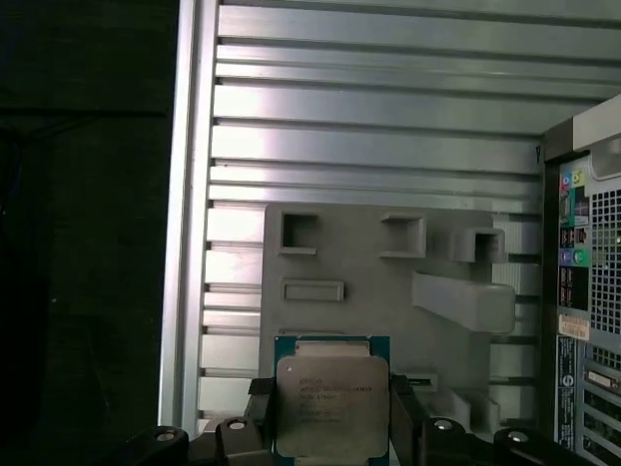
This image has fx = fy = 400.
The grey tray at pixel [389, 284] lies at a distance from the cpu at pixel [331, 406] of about 23.6 cm.
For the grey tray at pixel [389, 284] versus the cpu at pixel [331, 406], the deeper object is the grey tray.
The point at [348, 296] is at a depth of 37.2 cm.
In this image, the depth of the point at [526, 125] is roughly 39.2 cm.
